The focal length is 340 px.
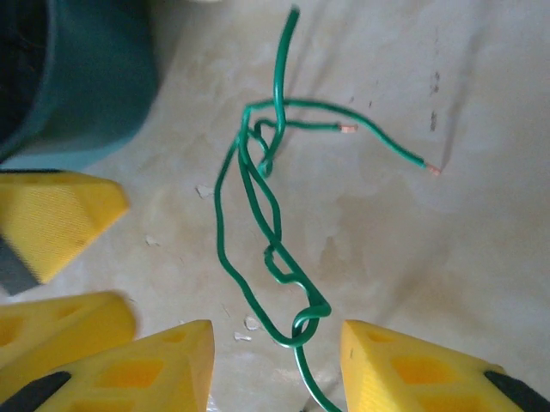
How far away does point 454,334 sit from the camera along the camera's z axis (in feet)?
0.40

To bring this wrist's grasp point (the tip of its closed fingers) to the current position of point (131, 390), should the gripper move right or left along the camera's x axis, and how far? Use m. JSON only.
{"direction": "left", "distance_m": 0.026}

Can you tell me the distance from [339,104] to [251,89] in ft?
0.15

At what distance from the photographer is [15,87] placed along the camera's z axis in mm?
257

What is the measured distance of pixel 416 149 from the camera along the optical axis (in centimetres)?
12.7

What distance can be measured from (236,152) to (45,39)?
0.20 m

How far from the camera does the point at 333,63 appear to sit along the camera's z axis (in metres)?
0.14

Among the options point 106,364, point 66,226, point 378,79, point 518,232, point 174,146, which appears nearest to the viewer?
point 106,364

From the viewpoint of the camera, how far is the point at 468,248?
0.12 metres

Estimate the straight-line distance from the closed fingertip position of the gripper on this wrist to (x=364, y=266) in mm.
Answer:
58

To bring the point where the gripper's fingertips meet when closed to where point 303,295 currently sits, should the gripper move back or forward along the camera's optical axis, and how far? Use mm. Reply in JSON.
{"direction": "forward", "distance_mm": 58}

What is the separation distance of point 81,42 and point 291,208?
11.7 centimetres

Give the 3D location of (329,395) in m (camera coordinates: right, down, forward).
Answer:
(0.024, 0.080, 0.145)

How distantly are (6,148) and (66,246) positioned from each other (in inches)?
2.04

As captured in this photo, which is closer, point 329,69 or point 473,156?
point 473,156

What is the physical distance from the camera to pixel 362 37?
13.7cm

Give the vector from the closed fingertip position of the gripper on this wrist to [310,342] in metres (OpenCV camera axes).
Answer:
(0.015, 0.024, 0.056)

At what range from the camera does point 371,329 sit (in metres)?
0.08

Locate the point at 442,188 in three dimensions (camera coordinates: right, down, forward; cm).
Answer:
(6.1, -0.8, 12.2)

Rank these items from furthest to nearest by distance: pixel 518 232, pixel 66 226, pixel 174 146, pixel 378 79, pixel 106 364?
pixel 174 146 → pixel 66 226 → pixel 378 79 → pixel 518 232 → pixel 106 364

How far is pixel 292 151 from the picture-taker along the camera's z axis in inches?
6.05

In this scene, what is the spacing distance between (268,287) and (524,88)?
0.12 metres

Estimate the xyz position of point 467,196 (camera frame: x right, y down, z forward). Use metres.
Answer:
(0.068, -0.005, 0.118)

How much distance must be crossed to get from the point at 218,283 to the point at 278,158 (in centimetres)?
7.2

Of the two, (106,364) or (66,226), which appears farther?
(66,226)

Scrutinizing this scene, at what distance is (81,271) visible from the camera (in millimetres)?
242

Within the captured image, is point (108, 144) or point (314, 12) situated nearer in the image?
point (314, 12)
